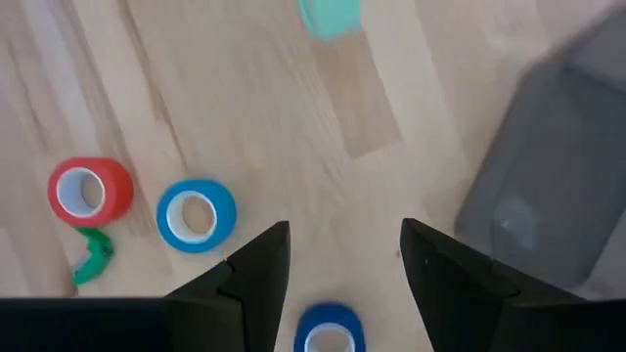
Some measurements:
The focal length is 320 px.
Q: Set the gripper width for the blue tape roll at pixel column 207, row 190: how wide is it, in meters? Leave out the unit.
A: 0.064
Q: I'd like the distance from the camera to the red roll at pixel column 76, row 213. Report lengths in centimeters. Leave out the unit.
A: 26.6
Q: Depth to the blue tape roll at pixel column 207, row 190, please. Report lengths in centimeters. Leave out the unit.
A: 26.3
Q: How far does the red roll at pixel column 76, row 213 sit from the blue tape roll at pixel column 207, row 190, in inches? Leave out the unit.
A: 4.5
